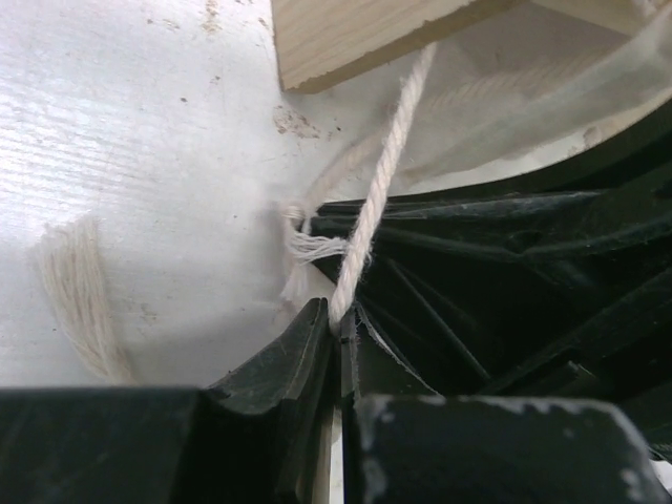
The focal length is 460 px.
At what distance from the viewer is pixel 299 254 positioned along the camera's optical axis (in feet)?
0.507

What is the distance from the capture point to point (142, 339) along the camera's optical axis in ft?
0.513

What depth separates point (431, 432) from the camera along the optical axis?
0.101 ft

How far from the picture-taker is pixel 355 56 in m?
0.142

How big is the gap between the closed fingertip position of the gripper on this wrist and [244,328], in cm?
4.7

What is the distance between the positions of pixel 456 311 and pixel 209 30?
131 mm

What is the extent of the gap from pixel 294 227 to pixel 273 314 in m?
0.038

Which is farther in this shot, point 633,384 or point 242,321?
point 242,321

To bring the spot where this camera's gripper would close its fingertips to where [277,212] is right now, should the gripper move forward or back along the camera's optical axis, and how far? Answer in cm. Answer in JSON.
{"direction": "forward", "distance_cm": 3.4}

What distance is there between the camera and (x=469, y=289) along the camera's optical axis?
4.83 inches

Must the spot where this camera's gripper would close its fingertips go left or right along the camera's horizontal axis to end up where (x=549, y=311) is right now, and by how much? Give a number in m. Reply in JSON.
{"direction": "right", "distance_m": 0.053}

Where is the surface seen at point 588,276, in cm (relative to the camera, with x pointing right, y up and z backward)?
(5.7, -0.6, -9.9)

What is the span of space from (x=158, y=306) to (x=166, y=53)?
0.087 m

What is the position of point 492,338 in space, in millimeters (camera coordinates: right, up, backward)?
(44, -24, -124)

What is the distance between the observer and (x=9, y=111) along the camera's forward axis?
13.4cm

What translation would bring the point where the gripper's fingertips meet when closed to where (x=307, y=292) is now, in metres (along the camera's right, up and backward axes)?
(-0.012, 0.003, -0.029)

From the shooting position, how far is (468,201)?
13.0cm

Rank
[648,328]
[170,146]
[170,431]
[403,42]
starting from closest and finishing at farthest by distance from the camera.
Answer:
[170,431] < [648,328] < [403,42] < [170,146]

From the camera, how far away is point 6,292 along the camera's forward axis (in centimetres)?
13.5

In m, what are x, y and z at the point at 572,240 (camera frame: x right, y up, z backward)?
(0.052, 0.002, -0.097)

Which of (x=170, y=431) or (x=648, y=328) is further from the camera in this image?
(x=648, y=328)

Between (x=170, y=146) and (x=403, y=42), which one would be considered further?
(x=170, y=146)

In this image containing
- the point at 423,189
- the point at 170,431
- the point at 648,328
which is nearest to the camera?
the point at 170,431

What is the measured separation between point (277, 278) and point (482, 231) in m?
0.092

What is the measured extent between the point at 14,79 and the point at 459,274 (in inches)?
5.47

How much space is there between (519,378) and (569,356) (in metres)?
0.015

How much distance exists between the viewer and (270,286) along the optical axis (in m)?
0.183
